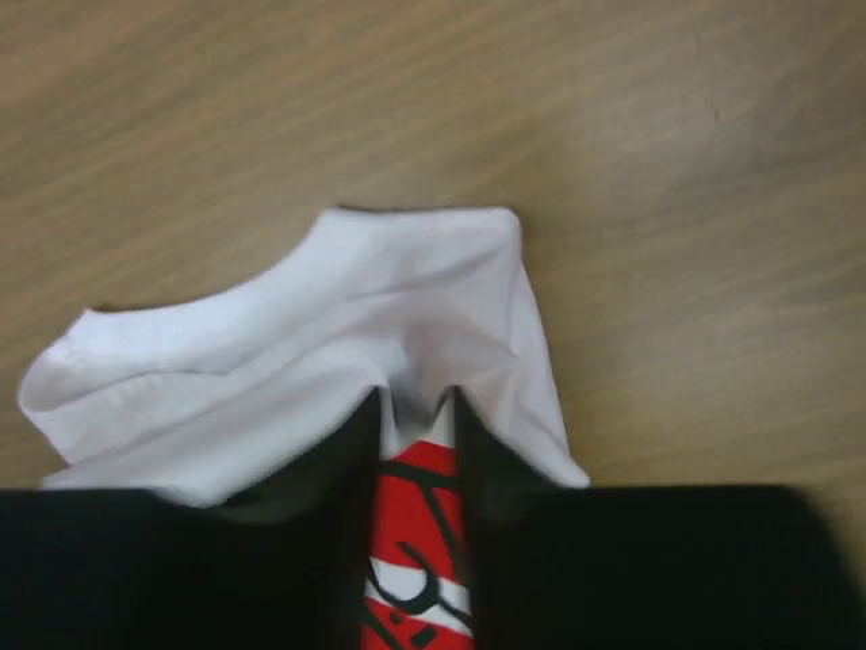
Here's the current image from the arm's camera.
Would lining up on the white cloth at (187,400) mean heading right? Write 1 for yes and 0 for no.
0
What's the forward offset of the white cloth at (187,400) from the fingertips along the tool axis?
59 mm.
